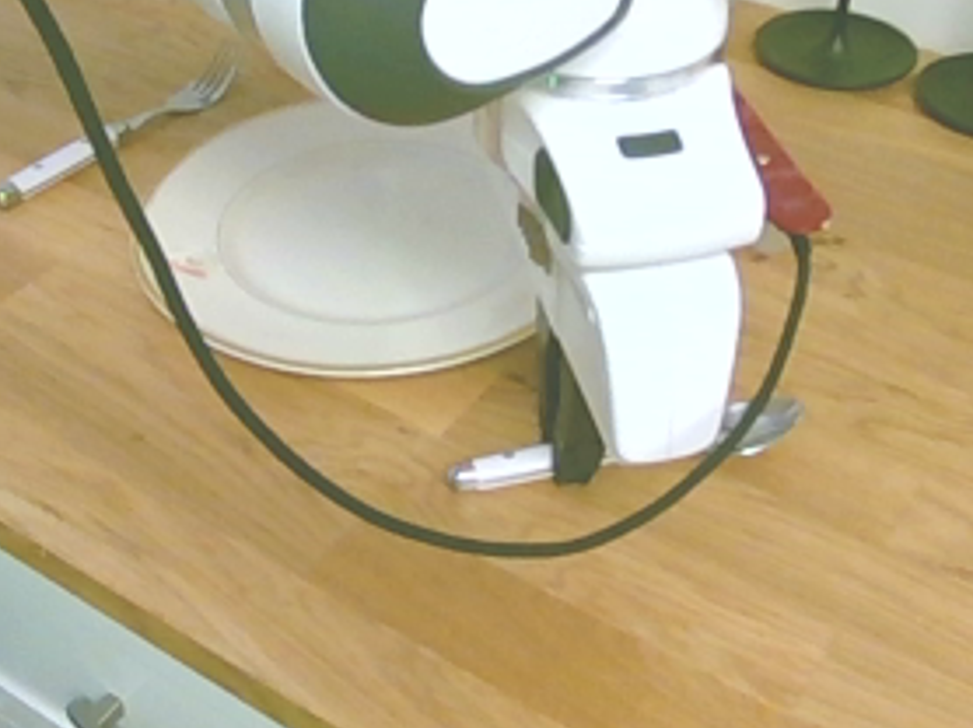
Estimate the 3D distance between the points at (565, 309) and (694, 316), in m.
0.079
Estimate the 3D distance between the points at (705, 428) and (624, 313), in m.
0.057
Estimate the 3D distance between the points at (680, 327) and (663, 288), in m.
0.014
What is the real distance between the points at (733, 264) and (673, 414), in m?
0.054
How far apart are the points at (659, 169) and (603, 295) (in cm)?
4.4
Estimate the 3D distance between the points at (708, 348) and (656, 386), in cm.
2.1
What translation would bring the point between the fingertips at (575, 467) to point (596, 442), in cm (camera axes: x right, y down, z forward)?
0.7, -1.4, -2.7
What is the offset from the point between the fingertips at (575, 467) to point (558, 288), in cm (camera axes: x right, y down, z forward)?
-1.3, -7.8, -9.2
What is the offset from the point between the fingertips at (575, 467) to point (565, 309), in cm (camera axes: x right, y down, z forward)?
-1.1, -7.1, -9.9
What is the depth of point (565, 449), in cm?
58.8
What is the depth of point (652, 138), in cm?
45.0
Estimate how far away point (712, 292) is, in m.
0.448
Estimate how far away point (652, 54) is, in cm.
44.4
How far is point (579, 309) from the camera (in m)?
0.497
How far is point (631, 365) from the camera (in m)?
0.450
